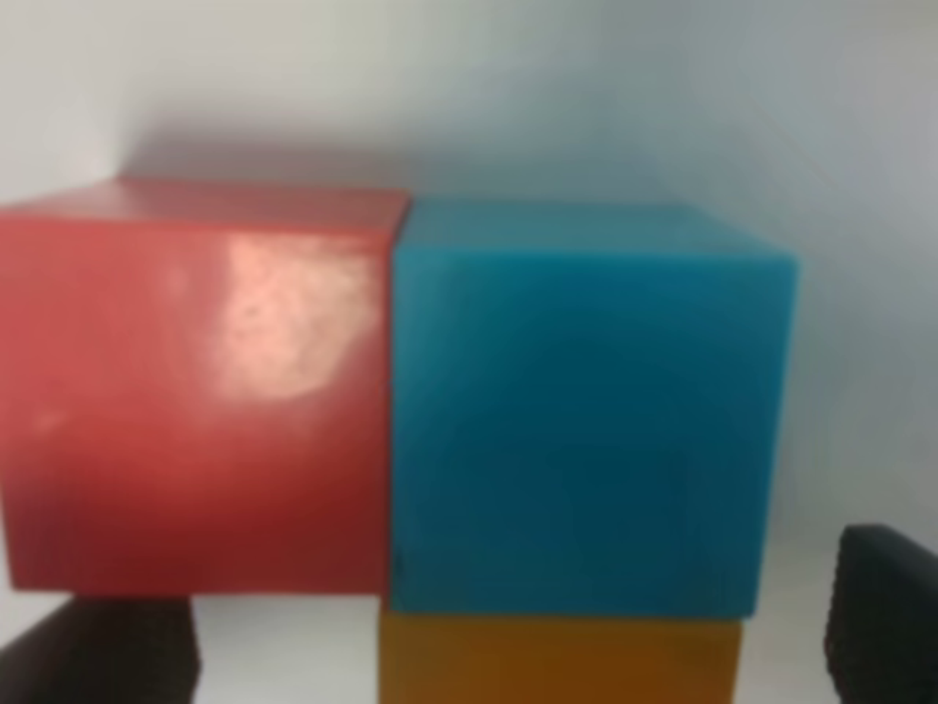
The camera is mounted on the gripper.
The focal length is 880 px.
sideways move to the teal-blue cube near <579, 412> ... right 0.3 in
sideways move to the red cube near <198, 387> ... left 1.3 in
the orange cube near <557, 662> distance from fingertips ... 0.7 in
